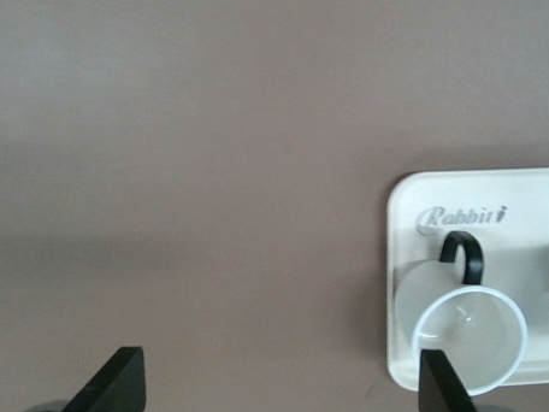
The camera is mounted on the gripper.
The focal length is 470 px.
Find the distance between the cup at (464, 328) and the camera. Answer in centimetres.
45.2 centimetres
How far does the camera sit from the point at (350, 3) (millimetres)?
396 millimetres
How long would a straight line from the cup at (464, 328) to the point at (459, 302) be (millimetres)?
27 millimetres
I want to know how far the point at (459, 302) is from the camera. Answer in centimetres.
44.8 centimetres
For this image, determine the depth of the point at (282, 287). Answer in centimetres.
45.0 centimetres
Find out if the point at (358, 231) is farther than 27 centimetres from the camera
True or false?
true
